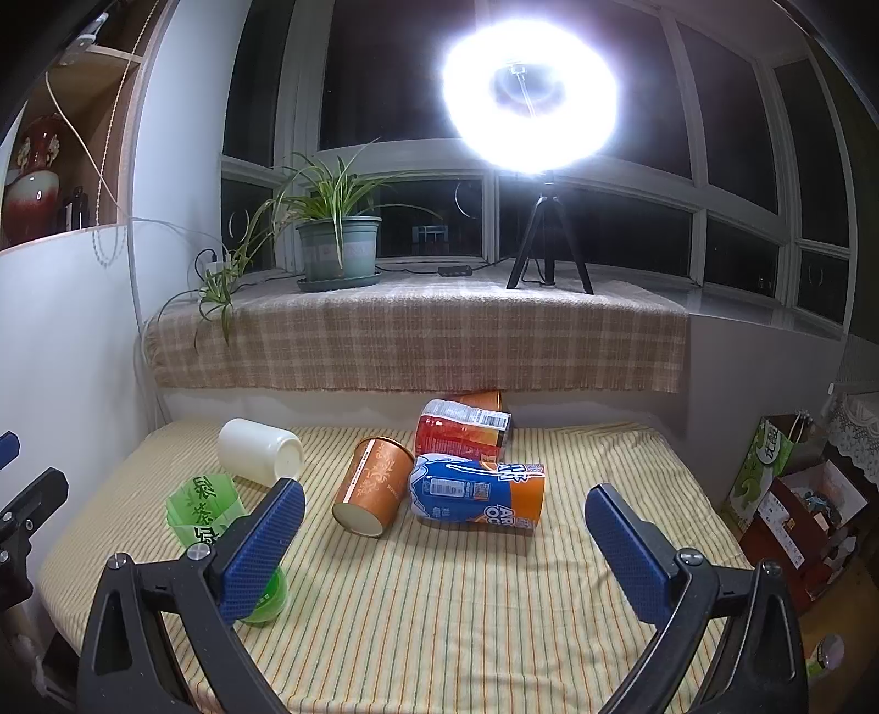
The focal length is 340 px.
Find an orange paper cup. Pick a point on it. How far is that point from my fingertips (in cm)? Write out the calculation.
Where the fingertips would meet: at (446, 475), depth ≈ 12.9 cm
Orange paper cup: at (373, 486), depth ≈ 29.9 cm
Ahead = object depth - fingertip depth = 29.9 - 12.9 = 17.0 cm
Right of the fingertips ≈ -6.6 cm
Down from the fingertips ≈ 6.1 cm
Straight-line distance = sqrt(ahead^2 + right^2 + down^2) = sqrt(17.0^2 + (-6.6)^2 + 6.1^2) = 19.2 cm
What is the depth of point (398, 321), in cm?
43.6
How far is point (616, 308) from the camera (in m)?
0.416
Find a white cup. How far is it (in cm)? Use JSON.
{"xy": [257, 452], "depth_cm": 33.4}
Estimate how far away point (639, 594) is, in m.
0.064
